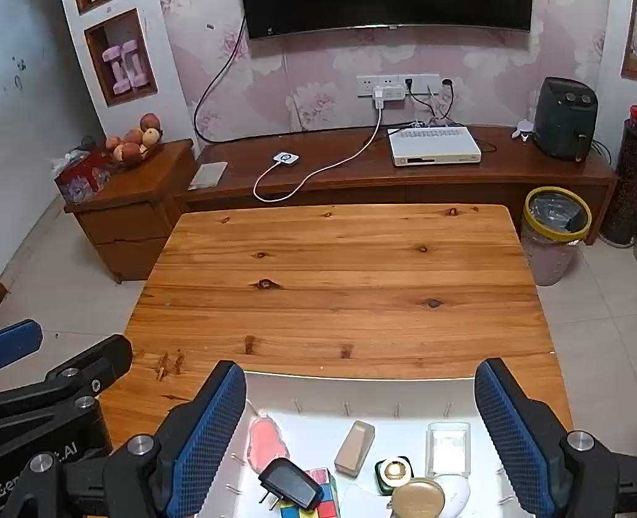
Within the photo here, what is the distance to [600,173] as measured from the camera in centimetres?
113.3

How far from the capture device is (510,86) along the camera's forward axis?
4.276 feet

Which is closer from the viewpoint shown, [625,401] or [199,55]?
[625,401]

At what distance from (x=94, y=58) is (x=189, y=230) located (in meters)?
1.157

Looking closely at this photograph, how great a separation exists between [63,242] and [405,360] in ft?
7.367

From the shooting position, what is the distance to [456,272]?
1.807ft

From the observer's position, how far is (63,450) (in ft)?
0.278

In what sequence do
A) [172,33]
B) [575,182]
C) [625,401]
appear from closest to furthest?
[625,401] → [575,182] → [172,33]

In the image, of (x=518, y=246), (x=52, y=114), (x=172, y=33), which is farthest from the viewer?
(x=52, y=114)

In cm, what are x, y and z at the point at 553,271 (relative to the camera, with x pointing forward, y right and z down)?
(118.7, 83.9, 4.4)

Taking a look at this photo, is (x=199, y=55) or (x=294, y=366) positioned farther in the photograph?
(x=199, y=55)

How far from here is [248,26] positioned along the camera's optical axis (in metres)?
1.197

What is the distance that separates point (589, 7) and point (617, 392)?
1.447 metres

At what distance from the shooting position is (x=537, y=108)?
124.3 cm

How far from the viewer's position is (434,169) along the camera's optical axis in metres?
1.242

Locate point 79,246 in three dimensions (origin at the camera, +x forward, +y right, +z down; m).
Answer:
(1.873, -1.372, -0.076)

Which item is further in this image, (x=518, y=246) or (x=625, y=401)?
(x=625, y=401)

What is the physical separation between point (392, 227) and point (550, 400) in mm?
381

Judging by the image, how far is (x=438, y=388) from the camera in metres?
0.357

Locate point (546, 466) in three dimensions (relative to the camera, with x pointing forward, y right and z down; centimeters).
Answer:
(6.2, 4.7, 4.4)

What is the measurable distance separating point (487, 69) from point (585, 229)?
2.400 feet

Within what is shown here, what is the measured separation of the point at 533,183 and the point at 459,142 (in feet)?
1.009

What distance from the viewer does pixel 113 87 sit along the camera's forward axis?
135.3 centimetres
